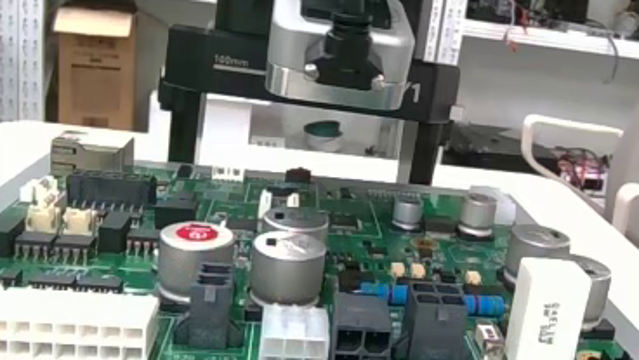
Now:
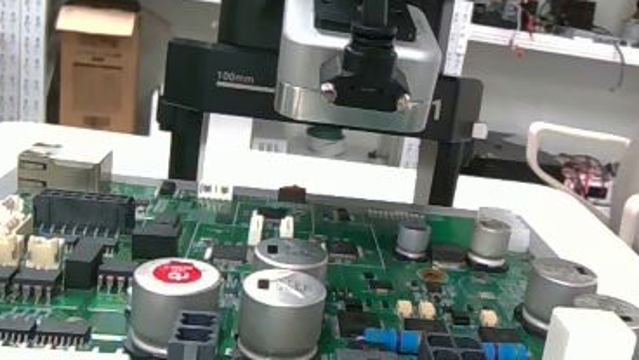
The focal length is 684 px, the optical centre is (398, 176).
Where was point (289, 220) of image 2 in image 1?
[295, 196]
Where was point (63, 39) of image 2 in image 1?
[61, 40]
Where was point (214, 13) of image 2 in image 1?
[210, 9]
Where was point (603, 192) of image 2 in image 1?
[599, 184]
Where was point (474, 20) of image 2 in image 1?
[468, 15]
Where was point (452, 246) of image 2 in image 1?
[443, 218]
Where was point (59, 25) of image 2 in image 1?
[57, 27]
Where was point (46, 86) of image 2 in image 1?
[44, 87]
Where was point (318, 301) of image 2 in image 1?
[319, 256]
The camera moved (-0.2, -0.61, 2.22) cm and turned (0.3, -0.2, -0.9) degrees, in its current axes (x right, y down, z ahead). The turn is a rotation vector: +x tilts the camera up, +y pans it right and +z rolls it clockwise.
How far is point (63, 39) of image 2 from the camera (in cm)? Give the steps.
Match in image 1: (61, 40)
Lens distortion: small
With the camera's turn undone = (61, 40) rotated by (-0.3, 0.2, 0.9) degrees = (66, 39)
Shift in x = 66 - 63 = 3 px, too small to triangulate
Depth ≈ 223.3 cm
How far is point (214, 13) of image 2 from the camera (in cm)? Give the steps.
Match in image 1: (210, 9)
Lens distortion: small
With the camera's turn undone = (210, 9) rotated by (-0.3, 0.2, 0.9) degrees = (215, 10)
Shift in y = 10 - 13 = -3 px, too small to triangulate
Depth ≈ 244.2 cm
